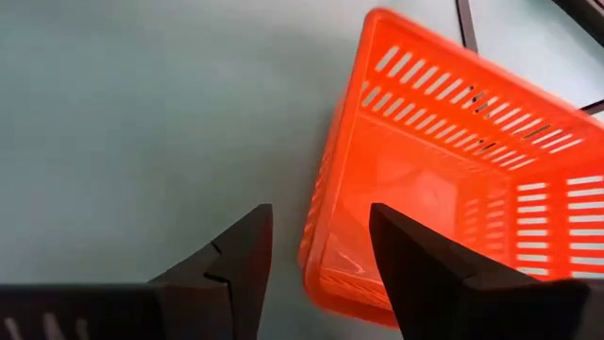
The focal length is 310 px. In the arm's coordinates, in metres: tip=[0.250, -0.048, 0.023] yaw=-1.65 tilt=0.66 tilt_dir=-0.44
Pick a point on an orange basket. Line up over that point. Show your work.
Orange basket: at (458, 146)
Spot straight below the gripper: (297, 229)
Gap right in the image ≈ 0.101 m
Gap up in the image ≈ 0.051 m
Image right, in the arm's axes = (cos(yaw), sin(yaw)) = (cos(-1.65), sin(-1.65)) = (-0.079, -0.997)
Image up, in the arm's axes = (-sin(yaw), cos(yaw)) = (0.997, -0.079)
Move = gap right × image right + gap up × image up = 0.101 × (-0.079, -0.997) + 0.051 × (0.997, -0.079) = (0.043, -0.105) m
Goal = tip + move = (0.250, -0.048) + (0.043, -0.105) = (0.293, -0.153) m
Distance to move = √(0.043² + (-0.105)²) = 0.113 m
Lined up already (within 0.02 m)? 0.113 ≥ 0.02, so no
